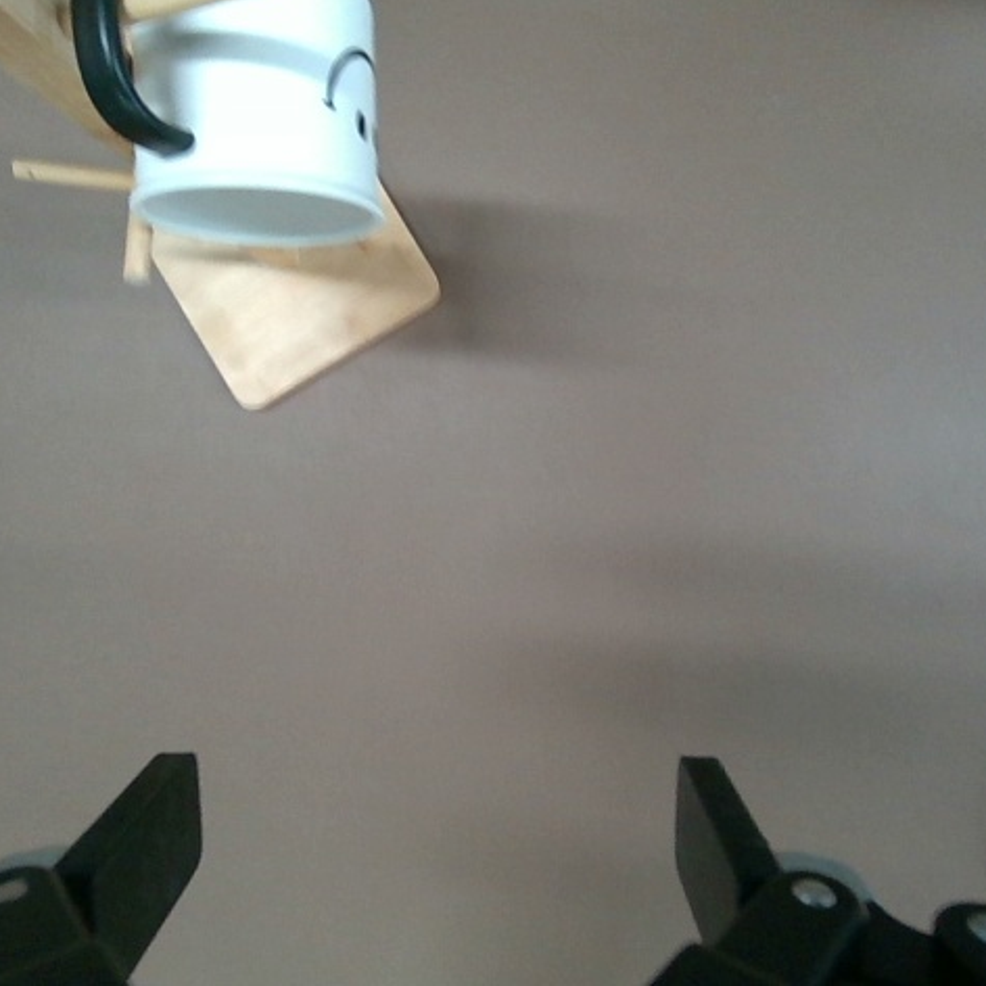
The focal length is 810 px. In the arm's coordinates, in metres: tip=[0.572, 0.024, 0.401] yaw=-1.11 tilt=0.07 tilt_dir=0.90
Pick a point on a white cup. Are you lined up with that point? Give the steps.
White cup: at (266, 76)
Where the gripper would land: (493, 568)
Gap right in the image ≈ -0.063 m
Gap up in the image ≈ 0.200 m
Image right, in the arm's axes = (cos(yaw), sin(yaw)) = (cos(-1.11), sin(-1.11)) = (0.445, -0.896)
Image up, in the arm's axes = (-sin(yaw), cos(yaw)) = (0.896, 0.445)
Move = gap right · image right + gap up · image up = -0.063 · (0.445, -0.896) + 0.200 · (0.896, 0.445) = (0.151, 0.145) m
Target = tip + move = (0.572, 0.024) + (0.151, 0.145) = (0.723, 0.169) m
Distance to move = √(0.151² + 0.145²) = 0.209 m
Lined up (within 0.02 m)? 0.209 ≥ 0.02, so no
